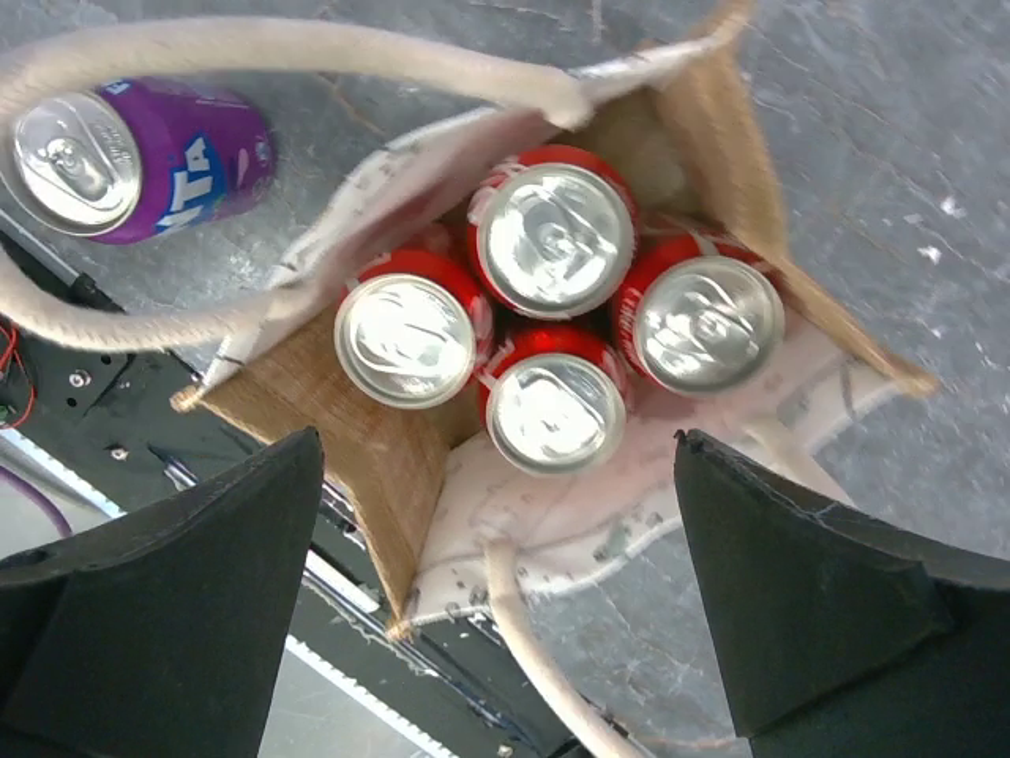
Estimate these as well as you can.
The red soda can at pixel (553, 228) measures 2.3 in across.
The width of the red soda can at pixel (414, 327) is 2.4 in.
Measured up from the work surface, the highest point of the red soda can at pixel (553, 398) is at 4.5 in.
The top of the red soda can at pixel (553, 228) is 4.6 in above the work surface.
